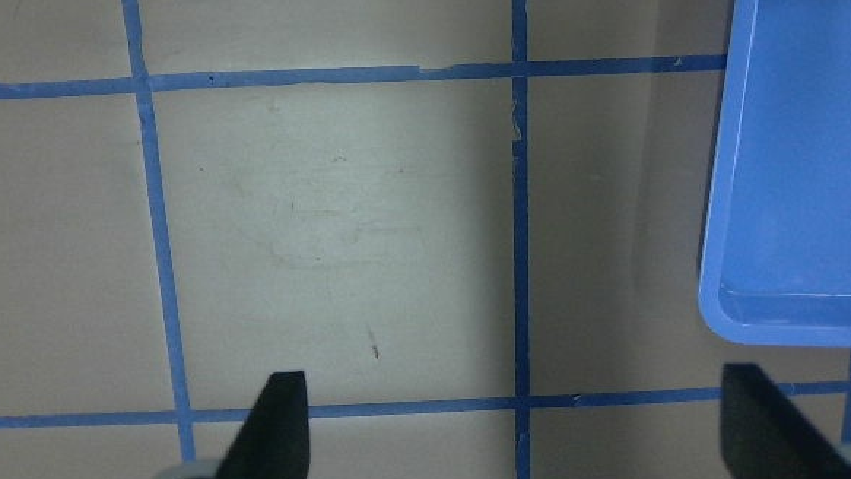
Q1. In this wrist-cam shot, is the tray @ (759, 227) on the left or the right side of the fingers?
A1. right

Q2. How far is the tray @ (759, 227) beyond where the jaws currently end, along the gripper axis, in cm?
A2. 29.9 centimetres

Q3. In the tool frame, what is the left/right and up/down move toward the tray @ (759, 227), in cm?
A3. 19.1 centimetres to the right, 3.6 centimetres down

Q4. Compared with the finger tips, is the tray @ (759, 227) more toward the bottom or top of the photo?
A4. top

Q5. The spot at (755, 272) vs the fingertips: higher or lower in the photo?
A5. higher

